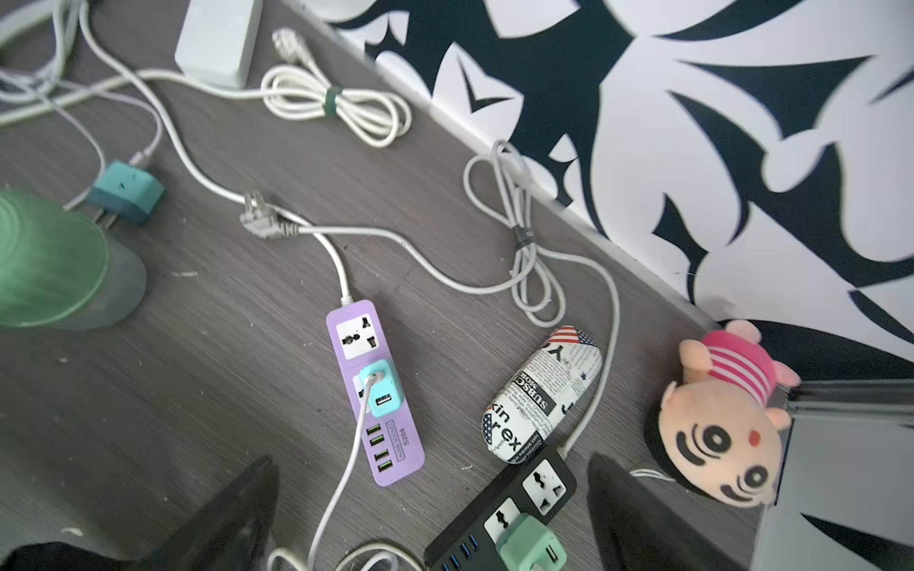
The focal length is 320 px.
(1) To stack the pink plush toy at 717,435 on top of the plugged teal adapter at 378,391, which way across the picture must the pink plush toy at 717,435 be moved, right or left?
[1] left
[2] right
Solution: 1
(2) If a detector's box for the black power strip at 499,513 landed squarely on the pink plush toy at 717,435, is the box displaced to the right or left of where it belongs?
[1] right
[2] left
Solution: 1
